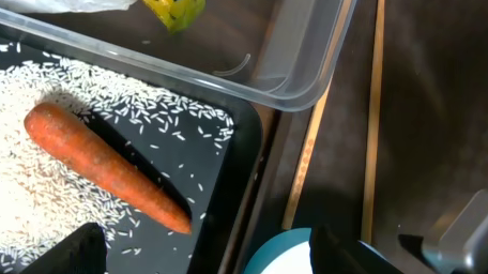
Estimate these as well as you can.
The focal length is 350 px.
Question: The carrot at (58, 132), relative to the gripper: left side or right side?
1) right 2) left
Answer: 2) left

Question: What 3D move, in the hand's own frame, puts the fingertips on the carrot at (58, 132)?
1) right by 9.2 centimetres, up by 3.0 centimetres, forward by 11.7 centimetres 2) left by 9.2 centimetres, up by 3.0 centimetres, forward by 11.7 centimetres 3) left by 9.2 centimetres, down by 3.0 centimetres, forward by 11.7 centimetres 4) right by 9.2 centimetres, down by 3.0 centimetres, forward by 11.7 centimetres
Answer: 3) left by 9.2 centimetres, down by 3.0 centimetres, forward by 11.7 centimetres

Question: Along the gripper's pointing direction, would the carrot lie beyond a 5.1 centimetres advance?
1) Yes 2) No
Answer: 1) Yes

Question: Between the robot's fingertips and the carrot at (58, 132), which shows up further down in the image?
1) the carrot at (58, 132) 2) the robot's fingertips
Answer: 2) the robot's fingertips

